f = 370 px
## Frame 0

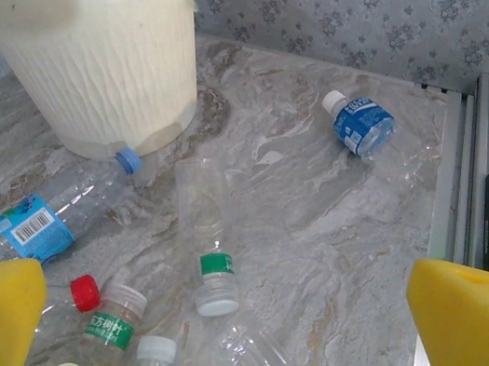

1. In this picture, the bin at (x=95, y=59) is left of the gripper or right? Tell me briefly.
Easy: left.
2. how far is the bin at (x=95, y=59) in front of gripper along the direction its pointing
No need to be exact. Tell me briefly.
Looks like 29 cm.
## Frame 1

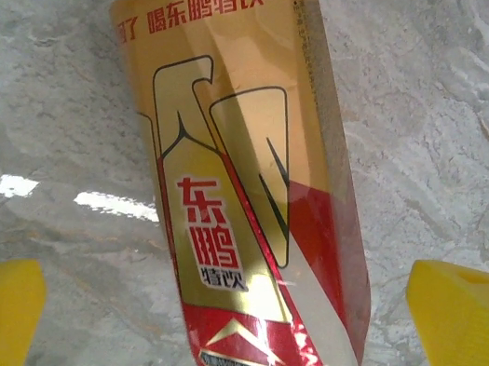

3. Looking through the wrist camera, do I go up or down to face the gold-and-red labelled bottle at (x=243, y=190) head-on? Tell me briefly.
Up, in the camera frame.
